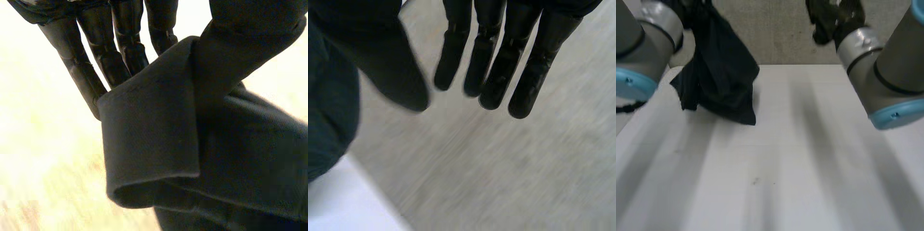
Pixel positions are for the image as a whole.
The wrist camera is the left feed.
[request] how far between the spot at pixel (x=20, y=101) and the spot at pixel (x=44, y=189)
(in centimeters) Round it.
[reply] 26
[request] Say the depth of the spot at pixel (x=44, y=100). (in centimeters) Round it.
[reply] 55
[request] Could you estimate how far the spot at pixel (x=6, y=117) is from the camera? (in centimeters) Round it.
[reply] 52
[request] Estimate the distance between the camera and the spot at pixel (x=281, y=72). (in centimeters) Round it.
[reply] 70
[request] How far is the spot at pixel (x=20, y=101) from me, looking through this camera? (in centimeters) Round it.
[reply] 54
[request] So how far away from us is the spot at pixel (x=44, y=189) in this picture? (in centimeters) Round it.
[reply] 51
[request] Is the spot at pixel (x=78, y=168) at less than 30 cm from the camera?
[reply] no
